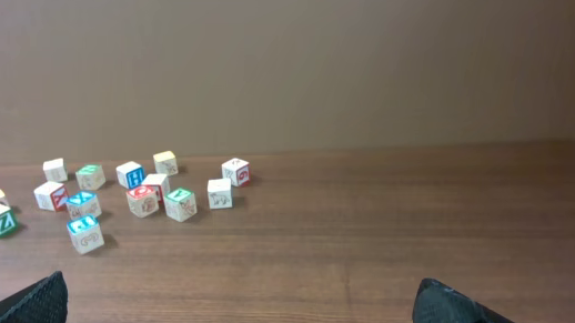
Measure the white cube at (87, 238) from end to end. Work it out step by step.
Actual size ≈ 4.0 cm
Endpoints: (80, 218), (91, 250)
Apparent size = √((91 - 80)² + (250 - 218)²) = 34 px
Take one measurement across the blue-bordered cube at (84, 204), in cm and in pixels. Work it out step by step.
Actual size ≈ 3.8 cm
Endpoints: (67, 206), (98, 203)
Apparent size = √((98 - 67)² + (206 - 203)²) = 31 px
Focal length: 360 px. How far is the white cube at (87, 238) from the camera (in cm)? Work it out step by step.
Depth = focal length × actual size / apparent size = 360 × 4.0 / 34 = 42.4 cm
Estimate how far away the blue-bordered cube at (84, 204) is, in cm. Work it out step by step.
Depth = focal length × actual size / apparent size = 360 × 3.8 / 31 = 44.1 cm
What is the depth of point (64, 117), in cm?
63.2
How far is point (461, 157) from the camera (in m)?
0.55
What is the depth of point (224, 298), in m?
0.34
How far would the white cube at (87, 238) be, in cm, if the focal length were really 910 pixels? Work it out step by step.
Depth = focal length × actual size / apparent size = 910 × 4.0 / 34 = 107.1 cm
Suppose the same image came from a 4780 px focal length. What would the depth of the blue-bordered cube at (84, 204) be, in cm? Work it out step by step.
Depth = focal length × actual size / apparent size = 4780 × 3.8 / 31 = 585.9 cm
